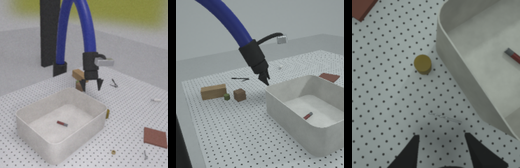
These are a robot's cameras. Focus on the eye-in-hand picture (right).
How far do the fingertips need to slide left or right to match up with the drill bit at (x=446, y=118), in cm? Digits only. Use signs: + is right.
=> 1.4
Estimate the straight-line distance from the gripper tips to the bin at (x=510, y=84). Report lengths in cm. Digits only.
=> 16.9
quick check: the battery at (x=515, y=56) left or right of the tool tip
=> right
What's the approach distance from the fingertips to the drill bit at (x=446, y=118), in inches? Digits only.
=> 2.2
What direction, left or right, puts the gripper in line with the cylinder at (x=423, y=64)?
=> left
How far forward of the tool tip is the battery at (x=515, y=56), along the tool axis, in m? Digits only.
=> 0.097
